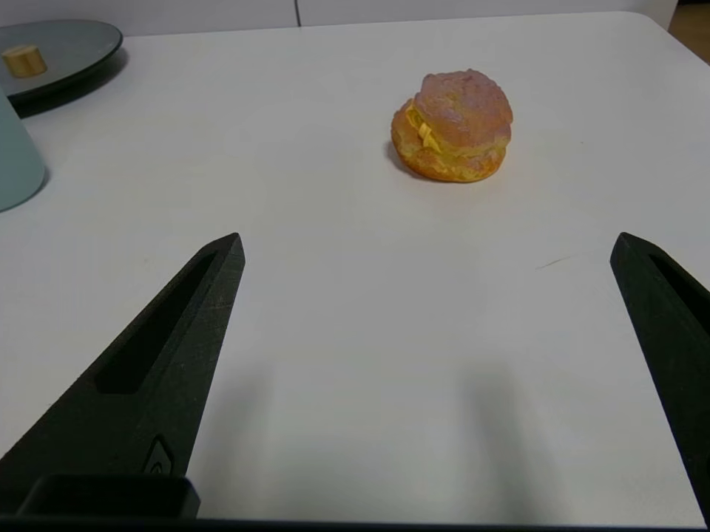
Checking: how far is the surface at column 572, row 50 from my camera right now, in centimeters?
~50.3 cm
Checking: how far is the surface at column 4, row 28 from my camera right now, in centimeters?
~59.4 cm
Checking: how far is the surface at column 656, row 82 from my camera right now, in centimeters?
~43.4 cm
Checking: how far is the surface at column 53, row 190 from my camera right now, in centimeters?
~36.8 cm
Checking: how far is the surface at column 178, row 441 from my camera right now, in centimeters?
~9.8 cm
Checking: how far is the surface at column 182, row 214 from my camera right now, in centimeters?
~33.4 cm
